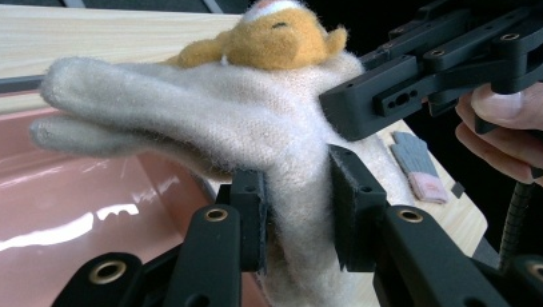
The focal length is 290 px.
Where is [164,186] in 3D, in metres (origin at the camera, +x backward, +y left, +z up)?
(-0.288, 0.106, -0.033)

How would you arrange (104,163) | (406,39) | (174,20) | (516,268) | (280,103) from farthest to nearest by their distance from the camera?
(174,20)
(104,163)
(406,39)
(280,103)
(516,268)

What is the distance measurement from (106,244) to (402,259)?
0.27 metres

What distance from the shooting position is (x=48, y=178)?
0.26 metres

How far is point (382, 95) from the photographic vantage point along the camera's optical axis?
0.384ft

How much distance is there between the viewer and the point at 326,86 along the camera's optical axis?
0.13 m

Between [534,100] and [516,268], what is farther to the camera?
[534,100]

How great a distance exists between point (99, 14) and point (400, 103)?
0.44 metres

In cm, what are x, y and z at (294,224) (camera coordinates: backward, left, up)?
(-8.3, -0.6, -2.0)

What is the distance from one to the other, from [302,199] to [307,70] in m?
0.07

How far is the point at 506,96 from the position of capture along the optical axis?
12.1 centimetres

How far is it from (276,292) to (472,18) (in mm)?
158

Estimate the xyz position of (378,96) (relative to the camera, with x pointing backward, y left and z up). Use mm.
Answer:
(-117, -43, 23)

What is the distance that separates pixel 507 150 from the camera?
0.527ft

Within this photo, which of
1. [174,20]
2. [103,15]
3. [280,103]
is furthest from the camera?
[174,20]

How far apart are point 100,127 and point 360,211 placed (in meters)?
0.08

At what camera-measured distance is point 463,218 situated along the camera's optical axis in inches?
21.13

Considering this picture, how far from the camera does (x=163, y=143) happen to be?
0.300ft

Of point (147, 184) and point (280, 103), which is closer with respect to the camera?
point (280, 103)

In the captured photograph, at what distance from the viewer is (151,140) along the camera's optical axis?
91mm

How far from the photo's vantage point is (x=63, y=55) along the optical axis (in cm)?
34.1

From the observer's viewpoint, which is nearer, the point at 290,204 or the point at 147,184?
the point at 290,204

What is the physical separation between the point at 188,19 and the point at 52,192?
35.1 cm
